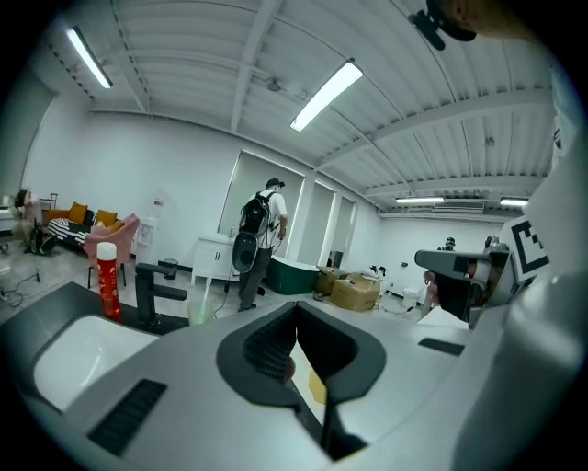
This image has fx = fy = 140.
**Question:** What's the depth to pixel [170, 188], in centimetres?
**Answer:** Approximately 195.8 centimetres.

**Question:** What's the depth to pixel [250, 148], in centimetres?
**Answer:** Approximately 259.9 centimetres.

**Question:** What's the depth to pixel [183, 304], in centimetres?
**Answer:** Approximately 135.9 centimetres.

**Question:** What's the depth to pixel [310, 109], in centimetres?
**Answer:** Approximately 133.0 centimetres.

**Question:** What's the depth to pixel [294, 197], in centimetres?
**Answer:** Approximately 330.1 centimetres.

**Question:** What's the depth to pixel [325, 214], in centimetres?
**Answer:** Approximately 379.8 centimetres.

